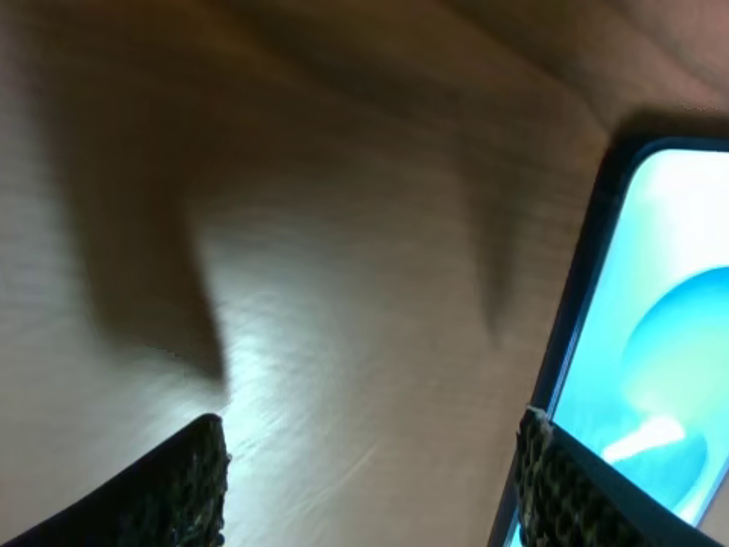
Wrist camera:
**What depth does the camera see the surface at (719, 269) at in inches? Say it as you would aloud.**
Four inches.

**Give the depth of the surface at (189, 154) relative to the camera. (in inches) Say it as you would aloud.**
Three inches.

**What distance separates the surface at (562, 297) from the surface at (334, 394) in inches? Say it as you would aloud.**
Two inches.

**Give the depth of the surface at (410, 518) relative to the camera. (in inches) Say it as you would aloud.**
Five inches.

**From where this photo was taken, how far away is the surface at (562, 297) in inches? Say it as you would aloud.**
Five inches.

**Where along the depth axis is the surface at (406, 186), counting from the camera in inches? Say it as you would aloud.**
Four inches.

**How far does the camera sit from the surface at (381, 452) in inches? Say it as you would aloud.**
Five inches.

